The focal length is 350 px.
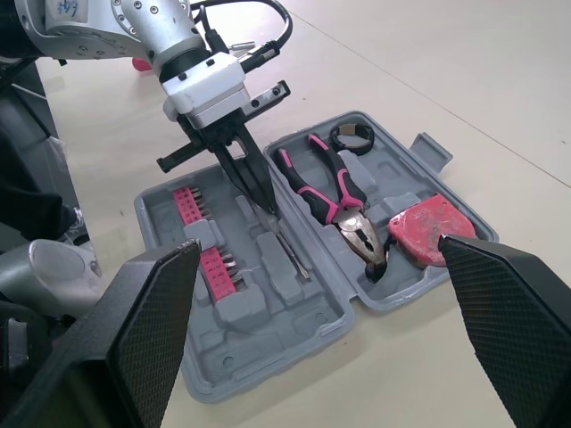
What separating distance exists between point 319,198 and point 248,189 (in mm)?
64

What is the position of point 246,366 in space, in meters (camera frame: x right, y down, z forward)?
(-0.028, 0.099, 0.231)

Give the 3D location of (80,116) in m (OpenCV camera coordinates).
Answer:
(-0.267, -0.127, 0.448)

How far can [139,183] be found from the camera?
1.185ft

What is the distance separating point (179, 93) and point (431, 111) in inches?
11.58

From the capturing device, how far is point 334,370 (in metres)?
0.233

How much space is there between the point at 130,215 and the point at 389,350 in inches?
10.10

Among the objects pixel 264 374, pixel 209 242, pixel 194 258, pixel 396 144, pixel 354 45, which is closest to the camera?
pixel 194 258

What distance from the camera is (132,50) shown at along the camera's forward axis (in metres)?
0.287

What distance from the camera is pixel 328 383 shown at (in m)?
0.228

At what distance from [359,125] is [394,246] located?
0.485ft

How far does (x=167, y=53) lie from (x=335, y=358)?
0.245 meters

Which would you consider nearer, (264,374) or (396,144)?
(264,374)

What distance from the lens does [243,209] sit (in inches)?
12.46

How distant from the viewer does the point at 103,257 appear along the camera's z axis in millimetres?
308

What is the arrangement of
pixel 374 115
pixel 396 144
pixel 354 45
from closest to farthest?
pixel 396 144
pixel 374 115
pixel 354 45

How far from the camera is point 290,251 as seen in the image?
28.2 cm

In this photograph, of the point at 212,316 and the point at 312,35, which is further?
the point at 312,35

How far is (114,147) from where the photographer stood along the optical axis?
1.323 feet

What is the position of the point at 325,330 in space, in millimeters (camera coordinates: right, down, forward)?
(24, 76, 235)

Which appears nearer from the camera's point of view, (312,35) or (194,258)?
(194,258)

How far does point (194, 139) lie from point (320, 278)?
0.147 metres

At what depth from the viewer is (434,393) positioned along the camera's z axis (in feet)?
0.721
